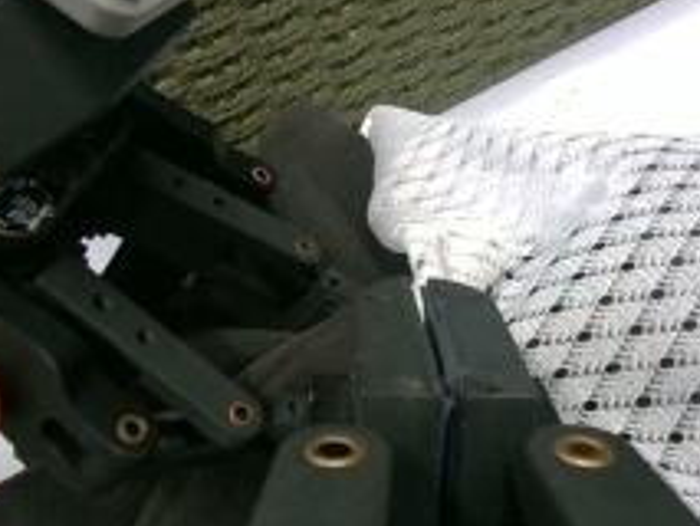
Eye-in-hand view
distance from camera to the spot at pixel <179, 225>? In mm, please. Answer in a sentence.
The z-distance from the camera to the spot at pixel <179, 225> is 167 millimetres.
Camera distance of the spot at pixel <287, 261>? In mm, please. Answer in a sentence.
Looking through the camera, the spot at pixel <287, 261> is about 174 millimetres away.
how far is it the spot at pixel <73, 24> to the spot at pixel <350, 475>
In mm, please. Answer in a sentence.
From the spot at pixel <73, 24> to the spot at pixel <350, 475> it is 75 millimetres.
What's the distance from my viewpoint to the spot at pixel <350, 475>? In mm, please. Answer in a sentence.
In camera coordinates, the spot at pixel <350, 475> has a depth of 67 millimetres.
